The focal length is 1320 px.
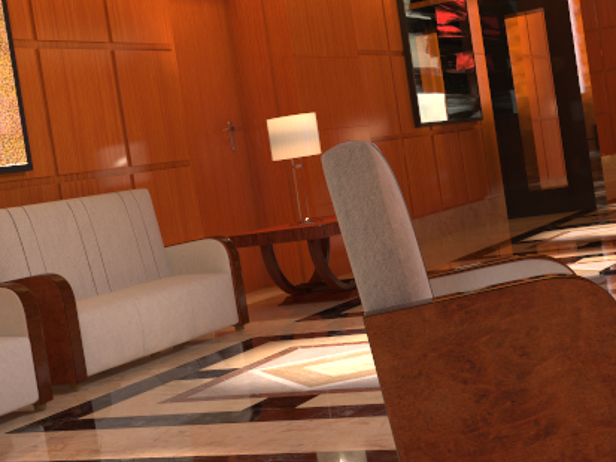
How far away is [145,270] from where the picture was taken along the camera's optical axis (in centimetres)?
772

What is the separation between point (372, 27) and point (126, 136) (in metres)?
4.50

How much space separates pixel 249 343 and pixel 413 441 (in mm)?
4361

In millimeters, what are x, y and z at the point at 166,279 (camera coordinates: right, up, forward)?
(-811, -277, 7513)

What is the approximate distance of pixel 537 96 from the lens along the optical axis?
56.2 ft

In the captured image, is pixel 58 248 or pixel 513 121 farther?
pixel 513 121

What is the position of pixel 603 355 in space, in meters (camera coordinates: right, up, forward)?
(0.64, -0.27, 2.92)

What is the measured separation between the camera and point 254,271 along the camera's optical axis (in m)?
10.5

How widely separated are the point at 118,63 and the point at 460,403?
5860 mm

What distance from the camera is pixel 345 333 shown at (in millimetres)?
7156

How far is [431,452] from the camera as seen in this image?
9.73ft

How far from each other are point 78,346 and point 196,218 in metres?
2.79

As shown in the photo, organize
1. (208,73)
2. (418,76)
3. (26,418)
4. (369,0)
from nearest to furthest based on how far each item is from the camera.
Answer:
(26,418)
(208,73)
(369,0)
(418,76)

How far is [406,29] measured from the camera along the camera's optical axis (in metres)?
13.0

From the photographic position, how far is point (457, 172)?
46.0ft

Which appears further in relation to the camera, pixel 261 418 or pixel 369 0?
pixel 369 0

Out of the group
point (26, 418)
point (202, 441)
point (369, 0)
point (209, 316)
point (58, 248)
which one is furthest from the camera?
point (369, 0)

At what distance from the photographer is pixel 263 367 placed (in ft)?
20.8

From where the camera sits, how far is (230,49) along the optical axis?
10594mm

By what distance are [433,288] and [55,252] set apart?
385 centimetres

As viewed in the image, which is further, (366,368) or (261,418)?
(366,368)

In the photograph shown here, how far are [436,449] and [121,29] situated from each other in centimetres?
600

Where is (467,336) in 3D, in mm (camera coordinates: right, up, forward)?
(350, -232, 2943)
